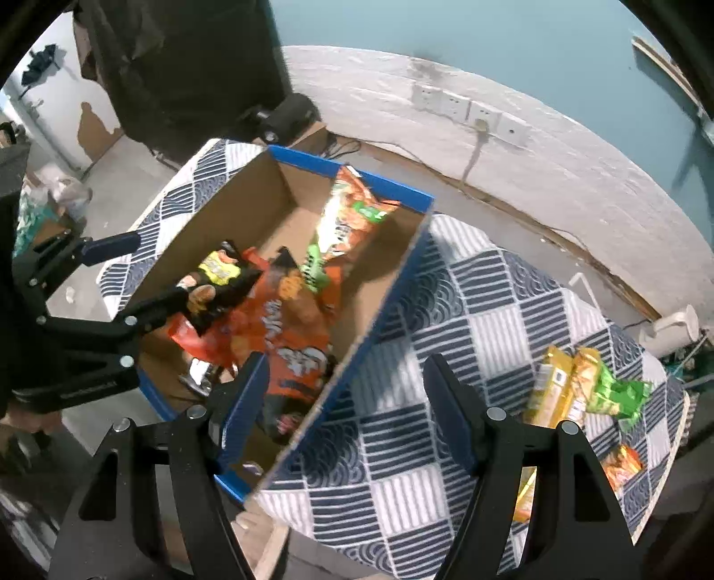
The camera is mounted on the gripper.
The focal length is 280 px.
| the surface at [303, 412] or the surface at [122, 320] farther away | the surface at [303, 412] |
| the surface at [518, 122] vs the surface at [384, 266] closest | the surface at [384, 266] |
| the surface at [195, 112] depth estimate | 24.5 inches |
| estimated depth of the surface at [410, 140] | 30.9 inches |
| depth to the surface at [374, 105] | 29.0 inches |
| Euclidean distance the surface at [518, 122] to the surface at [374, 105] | 17.7 inches |
